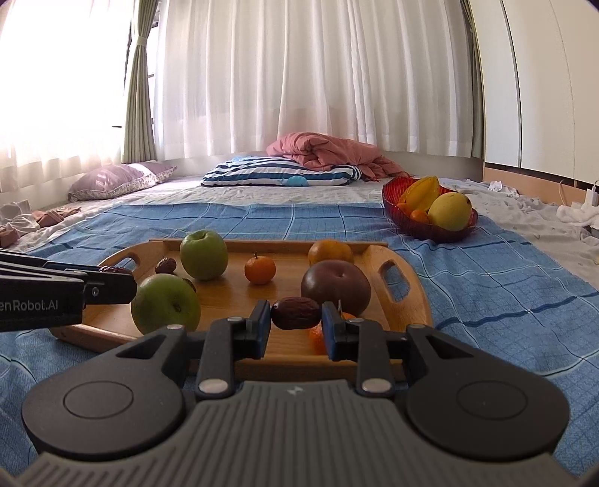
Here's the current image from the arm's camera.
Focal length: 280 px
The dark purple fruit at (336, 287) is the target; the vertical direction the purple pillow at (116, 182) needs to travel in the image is down.
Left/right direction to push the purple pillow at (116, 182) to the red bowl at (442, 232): right.
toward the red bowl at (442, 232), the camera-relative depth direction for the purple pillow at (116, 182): closer
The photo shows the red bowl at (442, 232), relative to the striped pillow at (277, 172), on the right.
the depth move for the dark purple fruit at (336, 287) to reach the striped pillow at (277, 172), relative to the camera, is farther
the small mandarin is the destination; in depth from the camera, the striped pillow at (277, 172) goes closer
